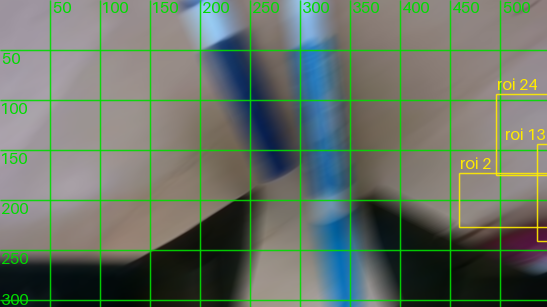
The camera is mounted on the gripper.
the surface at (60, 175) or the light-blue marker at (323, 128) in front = the light-blue marker at (323, 128)
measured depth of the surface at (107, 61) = 9 cm
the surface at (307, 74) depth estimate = 8 cm
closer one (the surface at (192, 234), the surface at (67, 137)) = the surface at (192, 234)
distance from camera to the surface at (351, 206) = 11 cm
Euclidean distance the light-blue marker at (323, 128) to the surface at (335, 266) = 6 cm
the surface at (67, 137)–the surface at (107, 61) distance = 4 cm
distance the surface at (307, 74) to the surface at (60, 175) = 11 cm
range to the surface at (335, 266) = 11 cm
